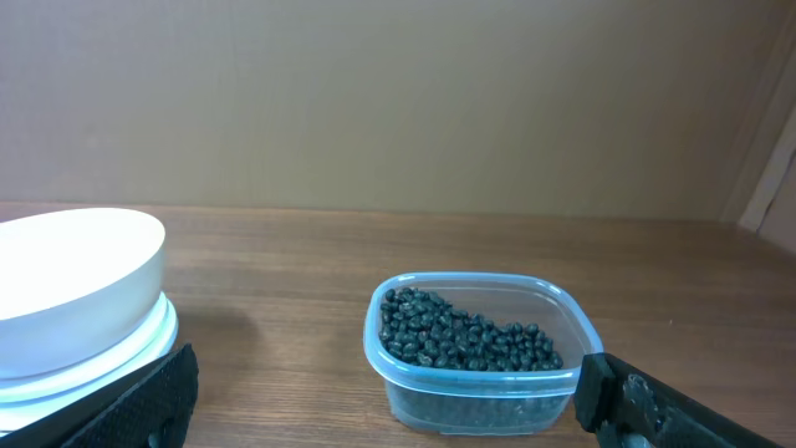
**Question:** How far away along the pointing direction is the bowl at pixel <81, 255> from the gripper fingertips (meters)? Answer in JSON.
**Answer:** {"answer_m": 0.245}

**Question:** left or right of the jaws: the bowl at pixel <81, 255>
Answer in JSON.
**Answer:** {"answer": "left"}

